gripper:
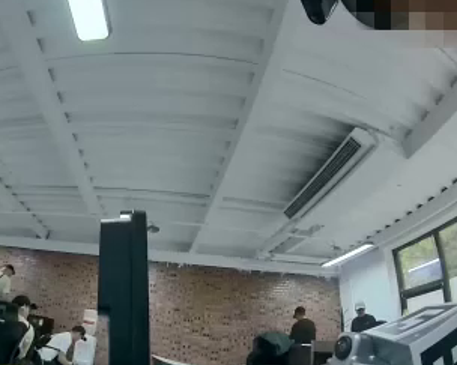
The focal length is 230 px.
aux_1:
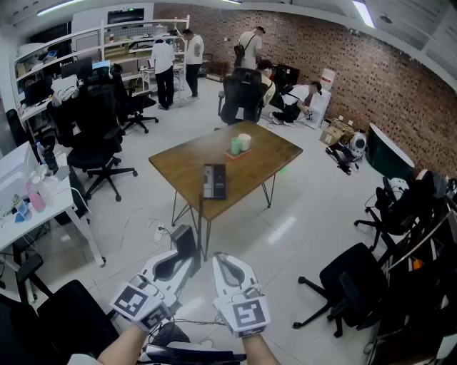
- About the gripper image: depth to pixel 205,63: 1.7 m.
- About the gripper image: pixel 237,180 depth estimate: 2.8 m.
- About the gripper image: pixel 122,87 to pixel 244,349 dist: 4.1 m.
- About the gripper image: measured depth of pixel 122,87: 1.7 m.
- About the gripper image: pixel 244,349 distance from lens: 3.4 m.
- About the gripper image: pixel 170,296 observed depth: 3.5 m.
